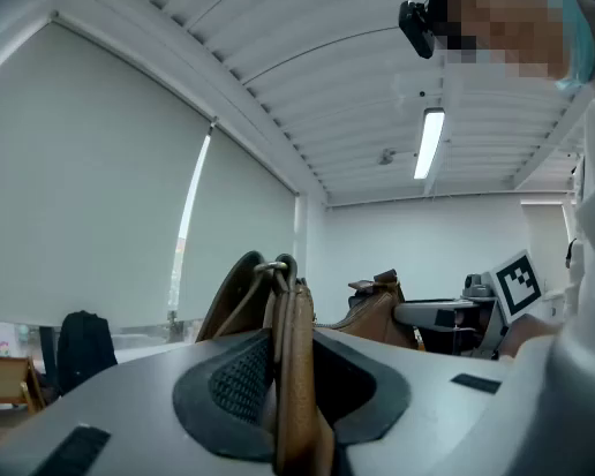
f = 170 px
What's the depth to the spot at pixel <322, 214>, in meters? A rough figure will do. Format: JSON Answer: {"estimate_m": 3.51}
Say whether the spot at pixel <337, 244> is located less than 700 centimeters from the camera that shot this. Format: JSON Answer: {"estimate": true}
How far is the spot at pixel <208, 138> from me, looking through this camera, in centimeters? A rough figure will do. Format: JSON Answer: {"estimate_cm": 138}
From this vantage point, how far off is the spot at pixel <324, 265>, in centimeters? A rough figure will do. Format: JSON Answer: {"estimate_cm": 336}
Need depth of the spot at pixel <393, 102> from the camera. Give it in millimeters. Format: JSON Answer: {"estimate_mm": 1438}
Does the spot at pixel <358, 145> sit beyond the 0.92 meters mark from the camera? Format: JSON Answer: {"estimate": true}
